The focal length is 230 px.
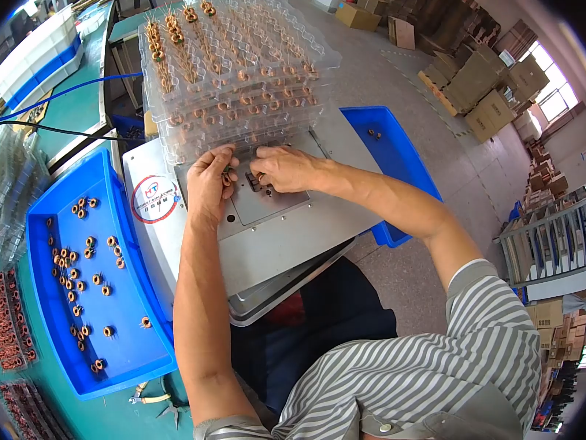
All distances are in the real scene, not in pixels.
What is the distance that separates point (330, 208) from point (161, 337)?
14.51 inches

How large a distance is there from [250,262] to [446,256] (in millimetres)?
303

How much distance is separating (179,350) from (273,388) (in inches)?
9.84

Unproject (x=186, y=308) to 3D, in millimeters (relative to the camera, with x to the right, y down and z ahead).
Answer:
(-141, 117, 258)

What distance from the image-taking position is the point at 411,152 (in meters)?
0.641

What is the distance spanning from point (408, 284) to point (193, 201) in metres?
1.292

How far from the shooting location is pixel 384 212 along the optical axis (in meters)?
0.337

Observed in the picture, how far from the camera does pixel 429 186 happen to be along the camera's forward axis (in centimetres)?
62.3

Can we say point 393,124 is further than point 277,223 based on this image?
Yes

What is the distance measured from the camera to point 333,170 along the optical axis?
0.344 metres

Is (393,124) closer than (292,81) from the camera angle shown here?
No

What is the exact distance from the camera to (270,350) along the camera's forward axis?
43.7 cm

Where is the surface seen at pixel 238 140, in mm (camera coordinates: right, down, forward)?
(-98, -146, 384)

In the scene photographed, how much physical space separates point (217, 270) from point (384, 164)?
0.621 m

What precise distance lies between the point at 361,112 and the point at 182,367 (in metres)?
0.804

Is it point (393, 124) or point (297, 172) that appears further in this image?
point (393, 124)

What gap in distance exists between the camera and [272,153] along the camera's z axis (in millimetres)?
355

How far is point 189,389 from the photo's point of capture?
21.1 centimetres

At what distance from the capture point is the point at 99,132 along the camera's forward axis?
412 millimetres

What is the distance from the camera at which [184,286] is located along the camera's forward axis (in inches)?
10.70

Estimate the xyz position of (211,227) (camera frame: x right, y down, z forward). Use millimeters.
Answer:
(-121, 10, 320)
